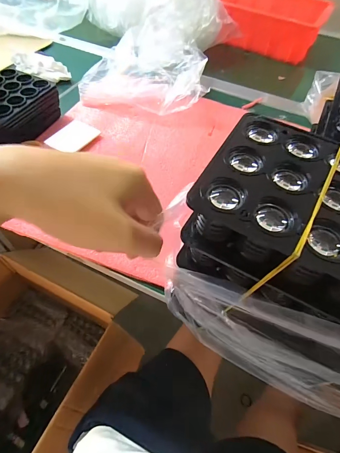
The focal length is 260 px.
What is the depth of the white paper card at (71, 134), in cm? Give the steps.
Edges: (43, 142), (100, 132)
Physical size ≈ 9.1 cm
Apparent size = sqrt((100 - 43)^2 + (142 - 132)^2) = 58 px
Distance = focal length * physical size / apparent size = 260 * 9.1 / 58 = 40.8 cm
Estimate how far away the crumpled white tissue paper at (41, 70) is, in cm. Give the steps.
Edges: (12, 57), (71, 77)
Physical size ≈ 12.0 cm
Apparent size = sqrt((71 - 12)^2 + (77 - 57)^2) = 62 px
Distance = focal length * physical size / apparent size = 260 * 12.0 / 62 = 50.3 cm
